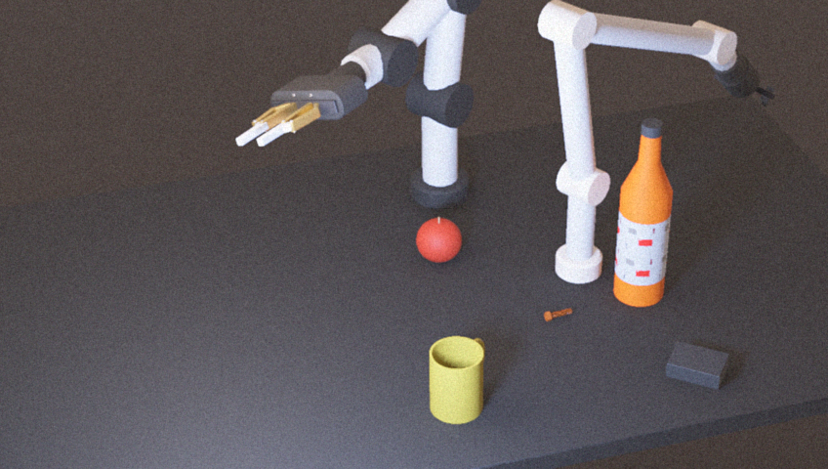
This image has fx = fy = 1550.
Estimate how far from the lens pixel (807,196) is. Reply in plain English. Maybe 2.62 m.
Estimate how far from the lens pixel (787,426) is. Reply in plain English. Maybe 3.12 m.
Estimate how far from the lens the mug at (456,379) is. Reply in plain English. Maybe 2.11 m.
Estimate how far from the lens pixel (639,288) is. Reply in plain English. Maybe 2.36 m.
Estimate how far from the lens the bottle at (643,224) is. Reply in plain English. Maybe 2.29 m.
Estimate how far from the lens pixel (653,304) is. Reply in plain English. Maybe 2.38 m.
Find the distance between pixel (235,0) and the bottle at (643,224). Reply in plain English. Straight line: 2.74 m.
